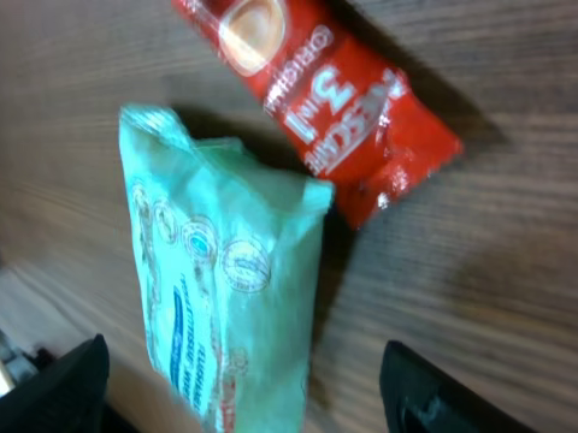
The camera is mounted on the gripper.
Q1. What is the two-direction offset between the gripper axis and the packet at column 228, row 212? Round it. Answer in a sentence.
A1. The in-plane displacement between the gripper axis and the packet at column 228, row 212 amounts to 0 cm left and 3 cm up.

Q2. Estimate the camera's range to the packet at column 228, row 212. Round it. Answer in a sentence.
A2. In this image, the depth of the packet at column 228, row 212 is roughly 10 cm.

